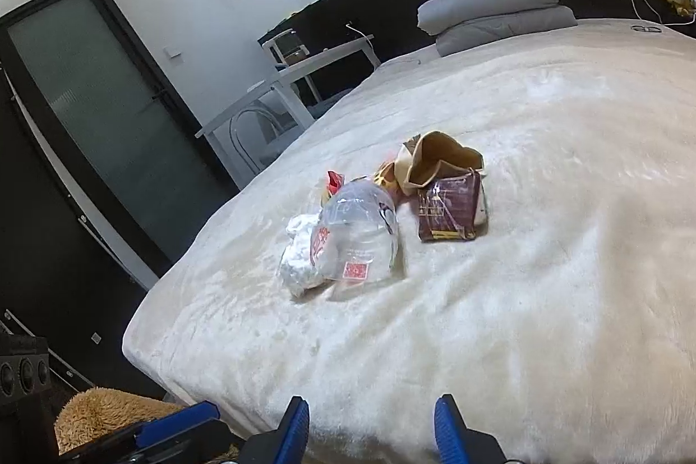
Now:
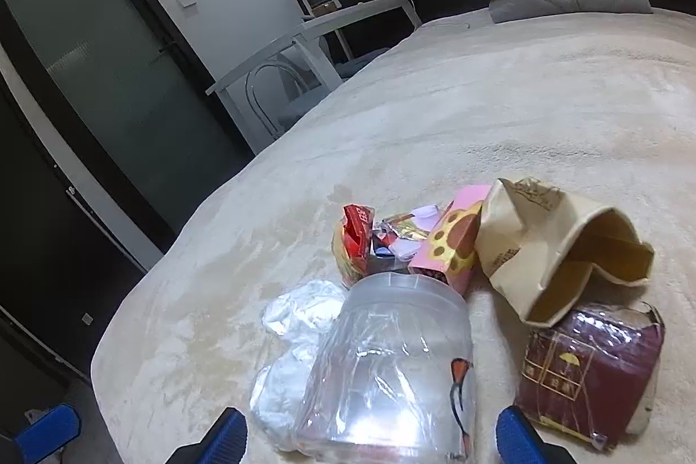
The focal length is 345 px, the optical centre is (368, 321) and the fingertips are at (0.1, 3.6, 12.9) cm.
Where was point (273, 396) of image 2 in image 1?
[296, 252]
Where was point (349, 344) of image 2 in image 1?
[329, 219]
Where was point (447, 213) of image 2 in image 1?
[381, 167]
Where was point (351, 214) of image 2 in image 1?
[331, 175]
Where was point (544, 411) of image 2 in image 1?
[432, 228]
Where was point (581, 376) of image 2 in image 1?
[443, 203]
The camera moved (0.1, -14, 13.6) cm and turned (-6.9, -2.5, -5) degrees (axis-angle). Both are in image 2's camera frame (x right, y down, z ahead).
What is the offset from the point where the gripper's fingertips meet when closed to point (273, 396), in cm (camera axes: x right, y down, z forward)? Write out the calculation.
In image 1: (296, 252)
Lens distortion: small
With the camera's turn undone = (296, 252) rotated by (6.9, 2.5, 5) degrees = (318, 203)
Shift in y = 203 - 396 = -193 px
Pixels from centre = 203 - 321 = -118 px
Depth = (focal length * move down - pixels from centre * move ahead) / shift = (345 * (-14) - (-118) * 13.6) / (-193) = (-4830 - (-1604.8)) / (-193) = -3225.2 / (-193) = 16.7 cm
Right of the camera: about -4.8 cm
Down from the camera: about 3.8 cm
Offset = (right, down, depth) - fingertips = (-4.8, 3.8, 16.7) - (0.1, 3.6, 12.9) = (-4.9, 0.2, 3.8) cm
If I closed now, would that point be between the fingertips? no
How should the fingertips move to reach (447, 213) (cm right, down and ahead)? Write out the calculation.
In image 1: (381, 167)
Lens distortion: too large to triangulate
Depth: about 17.6 cm
Right of the camera: about 4.3 cm
Down from the camera: about -5.8 cm
Offset = (right, down, depth) - fingertips = (4.3, -5.8, 17.6) - (0.1, 3.6, 12.9) = (4.2, -9.4, 4.7) cm
If I closed now, would that point be between the fingertips? no
